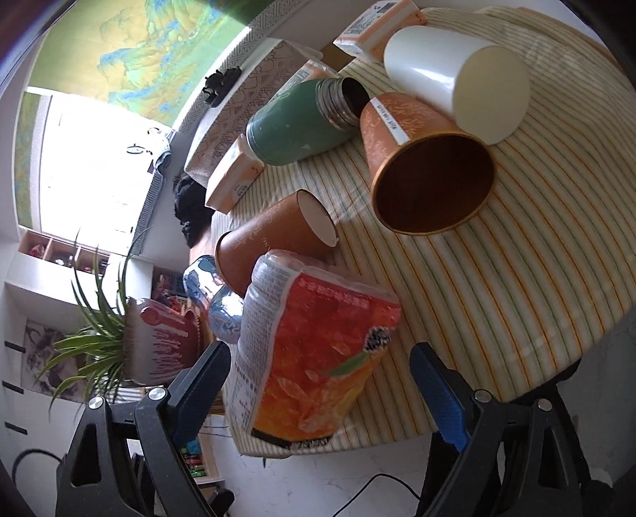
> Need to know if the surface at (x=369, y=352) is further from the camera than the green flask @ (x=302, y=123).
No.
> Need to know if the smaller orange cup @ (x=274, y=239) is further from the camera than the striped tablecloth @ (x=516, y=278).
Yes.
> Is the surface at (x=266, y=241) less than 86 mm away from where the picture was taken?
No.
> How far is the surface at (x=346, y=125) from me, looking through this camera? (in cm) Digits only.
18.0
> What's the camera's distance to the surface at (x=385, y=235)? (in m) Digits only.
0.173
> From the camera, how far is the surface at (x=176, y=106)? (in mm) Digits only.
1123
